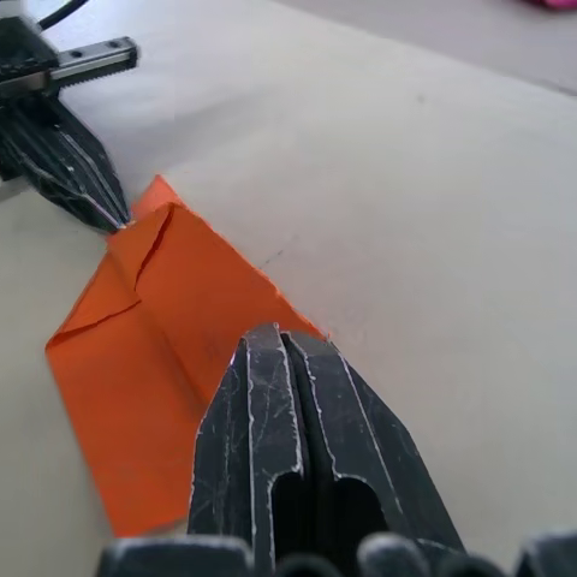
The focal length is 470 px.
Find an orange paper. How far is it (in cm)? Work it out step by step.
Position in the image: (140, 354)
Edges: (87, 460), (237, 253)
Size in pixels = √((237 − 87)² + (460 − 253)²) = 256 px
Physical size ≈ 7.9 cm
Distance from the camera = focal length × physical size / size in pixels = 470 × 7.9 / 256 = 14.5 cm
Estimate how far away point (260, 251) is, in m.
0.18
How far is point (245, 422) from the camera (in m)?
0.07
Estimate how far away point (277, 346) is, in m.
0.08
